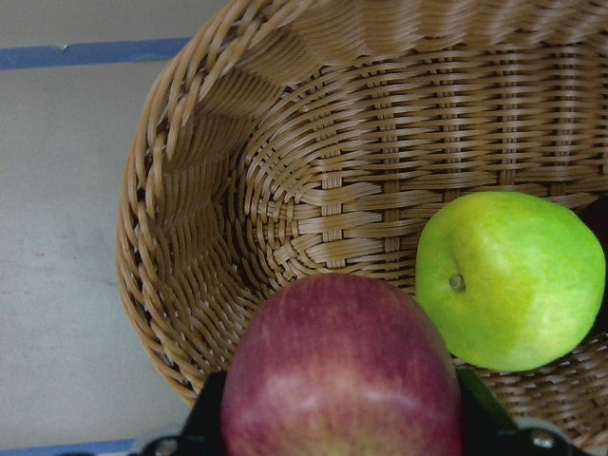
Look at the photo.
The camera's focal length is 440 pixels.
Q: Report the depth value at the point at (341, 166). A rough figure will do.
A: Roughly 0.23 m.
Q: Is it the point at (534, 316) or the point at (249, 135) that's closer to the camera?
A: The point at (534, 316), I think.
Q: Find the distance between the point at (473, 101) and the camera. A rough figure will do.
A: Around 0.23 m.
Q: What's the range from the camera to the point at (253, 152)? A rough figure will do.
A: Looks like 0.23 m.
